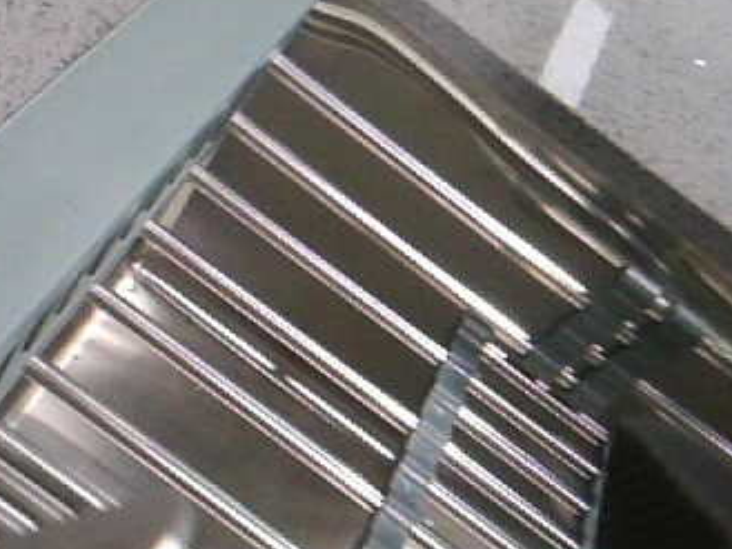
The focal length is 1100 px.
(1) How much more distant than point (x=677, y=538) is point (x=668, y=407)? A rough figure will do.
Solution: Roughly 12 inches
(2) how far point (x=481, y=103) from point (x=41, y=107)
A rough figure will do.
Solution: Roughly 7 inches
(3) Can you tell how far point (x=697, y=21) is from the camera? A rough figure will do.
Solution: Roughly 20 inches
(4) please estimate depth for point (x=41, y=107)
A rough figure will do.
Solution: Roughly 11 inches
